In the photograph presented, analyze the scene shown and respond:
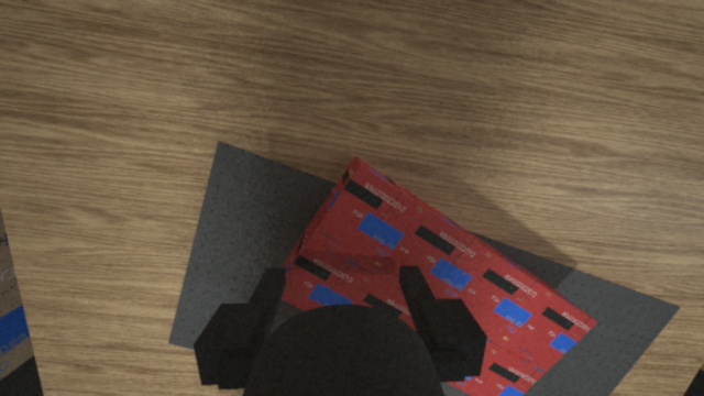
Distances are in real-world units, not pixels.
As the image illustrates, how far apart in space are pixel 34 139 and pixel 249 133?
15.8cm

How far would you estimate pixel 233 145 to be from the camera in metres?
0.203

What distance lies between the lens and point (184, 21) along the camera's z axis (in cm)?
17.9

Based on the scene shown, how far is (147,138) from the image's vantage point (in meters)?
0.198

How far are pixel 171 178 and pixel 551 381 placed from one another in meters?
0.437

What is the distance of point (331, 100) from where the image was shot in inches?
7.79

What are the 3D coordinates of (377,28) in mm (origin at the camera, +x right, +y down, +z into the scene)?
(19, -123, 186)

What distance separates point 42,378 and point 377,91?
1.365ft

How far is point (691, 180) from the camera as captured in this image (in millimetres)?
233

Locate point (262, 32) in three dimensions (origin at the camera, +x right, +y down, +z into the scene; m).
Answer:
(-0.064, -0.118, 0.183)

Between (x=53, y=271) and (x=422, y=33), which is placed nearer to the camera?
(x=422, y=33)

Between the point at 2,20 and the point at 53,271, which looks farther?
the point at 53,271

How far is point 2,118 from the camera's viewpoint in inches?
7.44

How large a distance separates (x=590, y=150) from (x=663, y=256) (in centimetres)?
14.6

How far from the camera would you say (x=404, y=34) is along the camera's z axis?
18.9 cm

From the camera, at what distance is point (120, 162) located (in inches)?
7.94

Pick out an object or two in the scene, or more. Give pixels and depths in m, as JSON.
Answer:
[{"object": "box", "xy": [451, 266], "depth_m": 0.187}]
